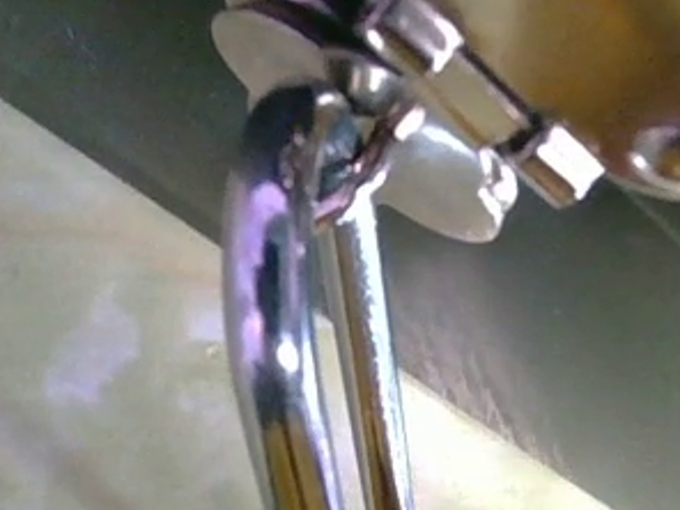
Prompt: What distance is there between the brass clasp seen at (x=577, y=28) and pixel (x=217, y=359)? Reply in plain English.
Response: Measured in 3D, the distance from the brass clasp seen at (x=577, y=28) to pixel (x=217, y=359) is 2.9 inches.

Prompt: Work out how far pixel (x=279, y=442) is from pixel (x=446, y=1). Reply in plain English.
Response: The distance from pixel (x=279, y=442) to pixel (x=446, y=1) is 1.2 inches.

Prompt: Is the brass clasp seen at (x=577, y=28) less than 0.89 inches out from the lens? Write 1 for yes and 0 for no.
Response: 0

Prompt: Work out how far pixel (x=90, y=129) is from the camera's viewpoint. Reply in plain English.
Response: Pixel (x=90, y=129) lies at roughly 4.1 inches from the camera.

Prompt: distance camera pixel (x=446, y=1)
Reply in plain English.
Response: Seen from the camera, pixel (x=446, y=1) lies at a depth of 2.1 inches.

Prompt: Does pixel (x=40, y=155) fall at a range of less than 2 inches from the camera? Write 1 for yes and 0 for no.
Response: 0

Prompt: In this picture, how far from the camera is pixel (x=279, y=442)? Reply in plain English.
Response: The camera sees pixel (x=279, y=442) at a depth of 2.3 inches.

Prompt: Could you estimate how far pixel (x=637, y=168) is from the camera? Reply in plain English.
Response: The distance between the lens and pixel (x=637, y=168) is 2.3 inches.

